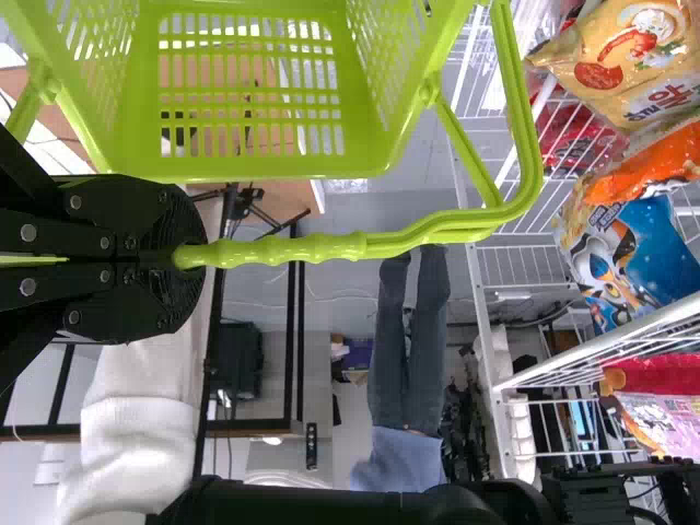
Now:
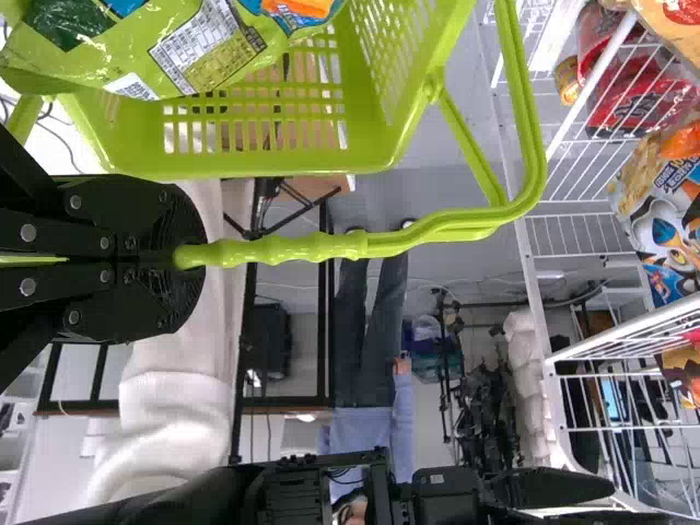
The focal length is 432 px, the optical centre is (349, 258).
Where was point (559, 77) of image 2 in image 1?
[509, 115]
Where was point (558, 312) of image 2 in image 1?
[527, 331]
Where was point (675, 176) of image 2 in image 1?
[606, 216]
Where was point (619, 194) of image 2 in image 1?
[561, 229]
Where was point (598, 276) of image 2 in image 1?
[563, 297]
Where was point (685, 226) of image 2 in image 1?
[615, 263]
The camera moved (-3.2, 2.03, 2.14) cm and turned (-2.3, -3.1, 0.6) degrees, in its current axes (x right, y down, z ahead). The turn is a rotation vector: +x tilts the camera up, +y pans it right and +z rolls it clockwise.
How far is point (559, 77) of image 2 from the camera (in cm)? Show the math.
Match in image 1: (509, 115)
Lens distortion: small
Without the rotation = (509, 115) rotated by (2.3, 3.1, -0.6) degrees = (537, 90)
Disparity in x = 537 - 559 = -22 px
Pixels from centre = 537 - 349 = 188 px
Depth = (focal length × move right - pixels from centre × move ahead) / disparity = (432 × (-3.2) - 188 × 2.14) / (-22) = (-1382.4 - 402.32) / (-22) = -1784.72 / (-22) = 81.1 cm
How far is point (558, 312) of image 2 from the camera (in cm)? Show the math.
Match in image 1: (527, 331)
Lens distortion: small
Without the rotation = (527, 331) rotated by (2.3, 3.1, -0.6) degrees = (555, 313)
Disparity in x = 555 - 558 = -3 px, too small to triangulate
Depth ≈ 353.0 cm
